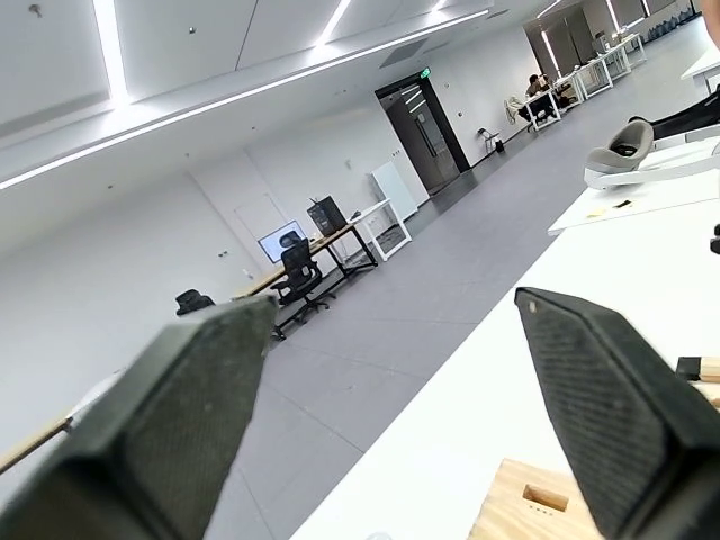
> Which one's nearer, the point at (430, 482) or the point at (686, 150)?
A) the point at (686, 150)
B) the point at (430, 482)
B
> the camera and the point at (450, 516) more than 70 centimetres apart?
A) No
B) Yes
A
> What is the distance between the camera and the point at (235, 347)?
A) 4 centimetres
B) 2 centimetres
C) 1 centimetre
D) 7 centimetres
D
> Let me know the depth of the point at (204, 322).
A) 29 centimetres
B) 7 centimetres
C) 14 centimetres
B
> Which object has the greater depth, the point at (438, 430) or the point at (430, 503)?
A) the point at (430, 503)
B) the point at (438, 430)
B
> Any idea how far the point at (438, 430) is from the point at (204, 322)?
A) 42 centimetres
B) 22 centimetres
A
